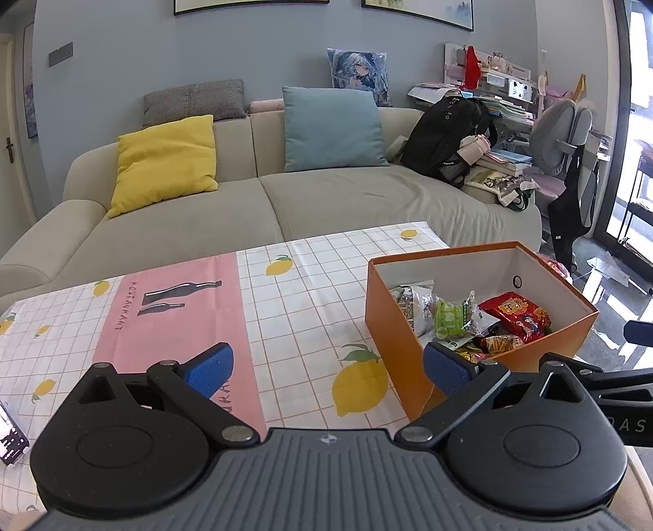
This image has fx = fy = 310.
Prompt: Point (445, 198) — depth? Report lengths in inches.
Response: Around 36.7in.

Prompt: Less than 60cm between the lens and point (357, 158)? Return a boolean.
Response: false

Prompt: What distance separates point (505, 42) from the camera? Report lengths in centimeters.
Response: Looks like 136.9cm.

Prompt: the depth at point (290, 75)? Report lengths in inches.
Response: 49.8in or so.

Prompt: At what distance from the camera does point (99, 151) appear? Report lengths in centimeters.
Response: About 102.2cm from the camera.

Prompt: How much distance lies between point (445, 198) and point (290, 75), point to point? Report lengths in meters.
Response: About 0.983m, straight-line.

